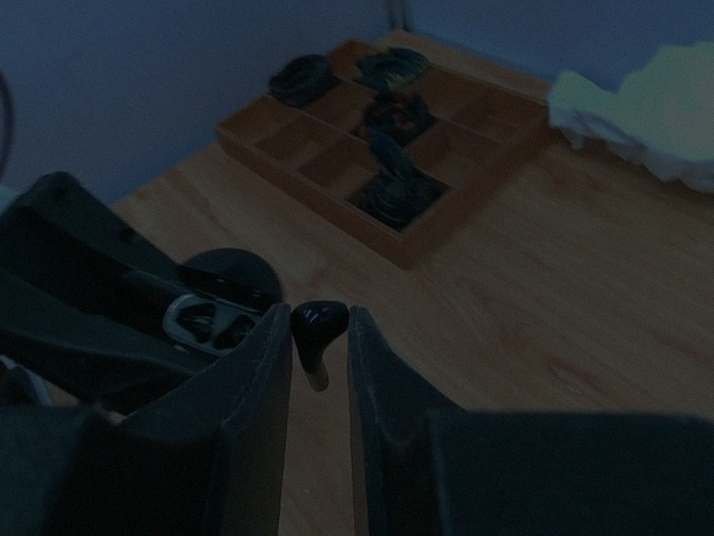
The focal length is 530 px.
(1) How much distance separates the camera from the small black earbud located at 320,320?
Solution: Roughly 13.9 centimeters.
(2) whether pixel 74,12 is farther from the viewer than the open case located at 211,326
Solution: Yes.
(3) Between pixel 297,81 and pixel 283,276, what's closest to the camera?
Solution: Pixel 283,276.
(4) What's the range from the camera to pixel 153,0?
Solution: Roughly 64.3 centimeters.
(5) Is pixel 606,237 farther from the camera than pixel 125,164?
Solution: No.
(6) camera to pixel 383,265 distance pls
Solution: Roughly 55.9 centimeters.
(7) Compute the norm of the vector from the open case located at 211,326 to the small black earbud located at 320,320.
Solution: Roughly 7.7 centimeters.
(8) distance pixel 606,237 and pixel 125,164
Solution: Roughly 61.5 centimeters.
